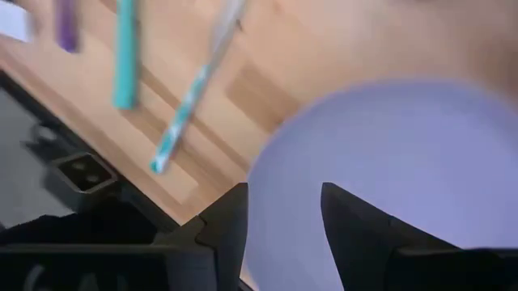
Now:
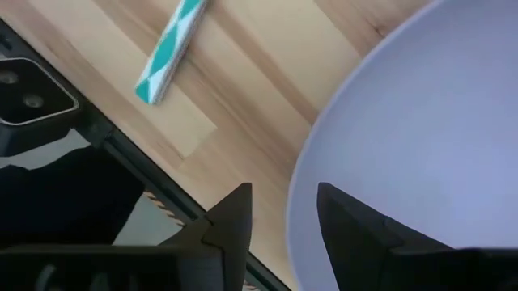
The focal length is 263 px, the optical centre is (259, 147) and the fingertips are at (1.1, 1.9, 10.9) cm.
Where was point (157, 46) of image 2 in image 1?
[160, 140]
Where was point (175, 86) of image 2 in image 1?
[173, 162]
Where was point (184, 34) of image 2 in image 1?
[179, 134]
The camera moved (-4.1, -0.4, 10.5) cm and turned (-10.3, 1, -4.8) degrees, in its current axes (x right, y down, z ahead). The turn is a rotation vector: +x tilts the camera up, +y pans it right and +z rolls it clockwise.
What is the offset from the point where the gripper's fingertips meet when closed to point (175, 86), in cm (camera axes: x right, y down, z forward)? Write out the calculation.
Match in image 1: (173, 162)
Lens distortion: small
With the camera's turn undone = (173, 162) rotated by (10.3, -1, 4.8) degrees = (168, 107)
Parallax in y = 107 − 86 = 21 px
Pixels from centre = 107 − 147 = -40 px
Depth = (focal length × move down − pixels from centre × move ahead) ÷ parallax = (263 × (-0.4) − (-40) × 10.5) ÷ 21 = (-105.2 − (-420)) ÷ 21 = 314.8 ÷ 21 = 15.0 cm
Right of the camera = (x − centre x) × depth ÷ focal length = (175 − 259) × 15.0 ÷ 263 = -4.8 cm
Down from the camera = (y − centre y) × depth ÷ focal length = (86 − 147) × 15.0 ÷ 263 = -3.5 cm
Offset = (right, down, depth) − fingertips = (-4.8, -3.5, 15.0) − (1.1, 1.9, 10.9) = (-5.9, -5.4, 4.1) cm
Between the fingers? no
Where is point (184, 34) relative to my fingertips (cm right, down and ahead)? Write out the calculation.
Match in image 1: (179, 134)
Lens distortion: small
With the camera's turn undone = (179, 134) rotated by (10.3, -1, 4.8) degrees = (175, 78)
Parallax in y = 78 − 34 = 44 px
Pixels from centre = 78 − 147 = -69 px
Depth = (focal length × move down − pixels from centre × move ahead) ÷ parallax = (263 × (-0.4) − (-69) × 10.5) ÷ 44 = (-105.2 − (-724.5)) ÷ 44 = 619.3 ÷ 44 = 14.1 cm
Right of the camera = (x − centre x) × depth ÷ focal length = (184 − 259) × 14.1 ÷ 263 = -4.0 cm
Down from the camera = (y − centre y) × depth ÷ focal length = (34 − 147) × 14.1 ÷ 263 = -6.1 cm
Offset = (right, down, depth) − fingertips = (-4.0, -6.1, 14.1) − (1.1, 1.9, 10.9) = (-5.1, -8.0, 3.2) cm
Between the fingers? no
